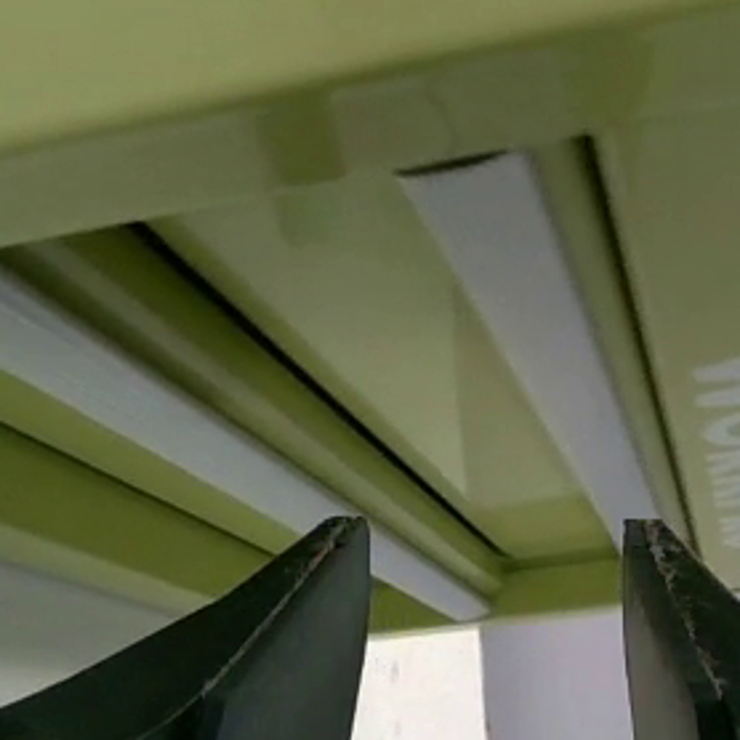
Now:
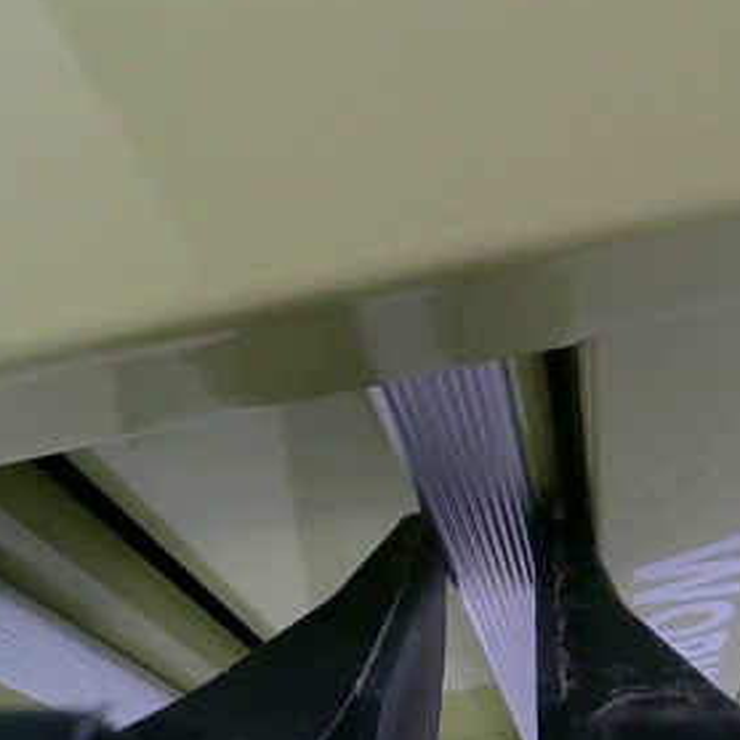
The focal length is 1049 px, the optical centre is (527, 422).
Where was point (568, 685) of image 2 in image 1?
on the gripper
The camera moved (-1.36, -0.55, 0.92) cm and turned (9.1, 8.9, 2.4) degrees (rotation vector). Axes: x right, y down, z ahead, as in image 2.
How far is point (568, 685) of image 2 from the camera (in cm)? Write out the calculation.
In image 1: it moves with the camera, so can't triangulate
Depth: about 8.5 cm
